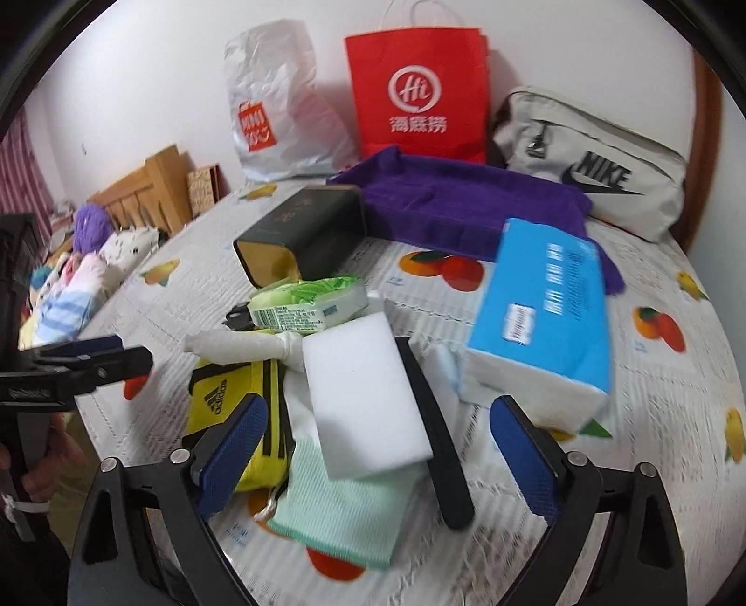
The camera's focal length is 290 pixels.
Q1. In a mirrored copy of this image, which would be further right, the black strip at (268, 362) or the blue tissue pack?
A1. the black strip

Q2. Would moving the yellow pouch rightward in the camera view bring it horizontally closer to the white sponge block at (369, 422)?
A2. yes

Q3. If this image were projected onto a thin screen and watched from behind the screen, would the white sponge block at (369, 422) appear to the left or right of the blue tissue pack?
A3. right

